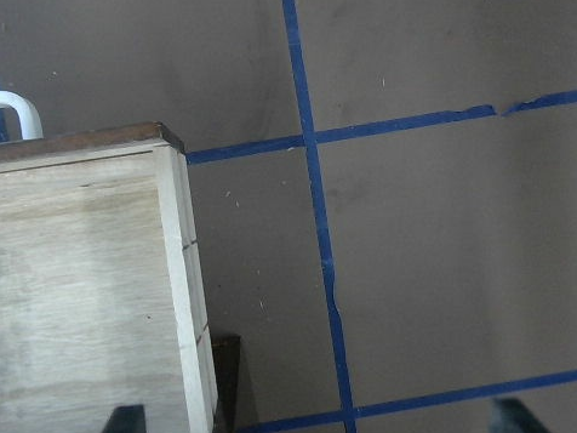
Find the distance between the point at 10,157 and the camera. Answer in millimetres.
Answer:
The point at 10,157 sits about 275 millimetres away.
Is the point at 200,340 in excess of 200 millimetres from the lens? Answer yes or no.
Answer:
Yes
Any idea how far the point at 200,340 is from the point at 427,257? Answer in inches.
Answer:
Best guess: 9.1 inches.
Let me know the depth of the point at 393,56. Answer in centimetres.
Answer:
45.3 centimetres or so.
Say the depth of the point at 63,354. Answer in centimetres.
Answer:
34.2 centimetres, roughly.
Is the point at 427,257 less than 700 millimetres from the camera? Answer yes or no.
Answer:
Yes
